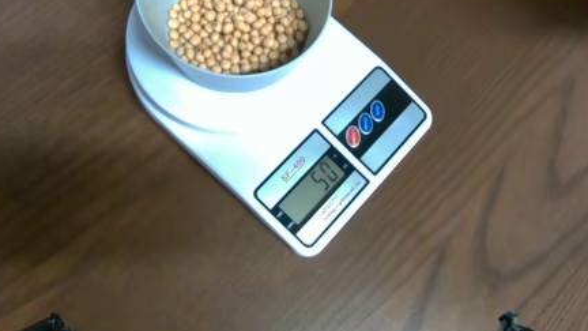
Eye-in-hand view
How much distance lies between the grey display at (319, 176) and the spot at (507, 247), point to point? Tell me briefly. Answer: Roughly 0.158 m in a straight line.
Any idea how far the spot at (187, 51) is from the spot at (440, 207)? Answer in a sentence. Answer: That's roughly 0.218 m.
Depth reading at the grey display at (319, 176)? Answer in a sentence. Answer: The grey display at (319, 176) sits about 0.317 m away.
